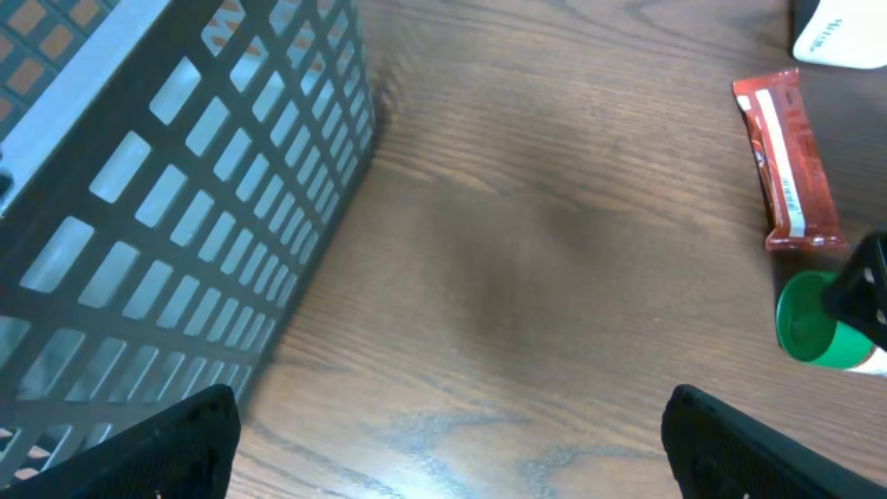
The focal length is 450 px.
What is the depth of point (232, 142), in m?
0.212
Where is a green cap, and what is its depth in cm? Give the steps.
Pixel: (821, 341)
Endpoints: (791, 279), (839, 368)
Size in pixels = sqrt((839 - 791)^2 + (368 - 279)^2) = 101 px
Actual size: about 6.6 cm
Depth = focal length * actual size / size in pixels = 450 * 6.6 / 101 = 29.4 cm
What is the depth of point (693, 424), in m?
0.084
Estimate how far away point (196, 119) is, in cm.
18.5
